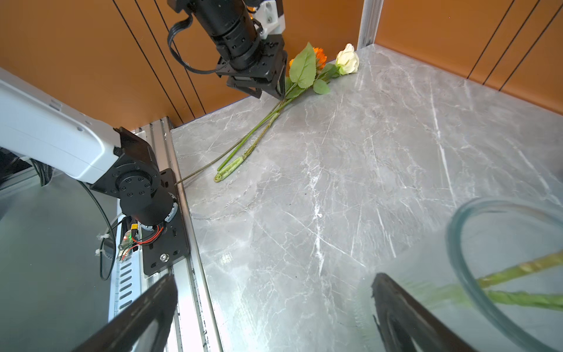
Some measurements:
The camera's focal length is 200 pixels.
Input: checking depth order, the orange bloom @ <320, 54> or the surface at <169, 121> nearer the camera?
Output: the orange bloom @ <320, 54>
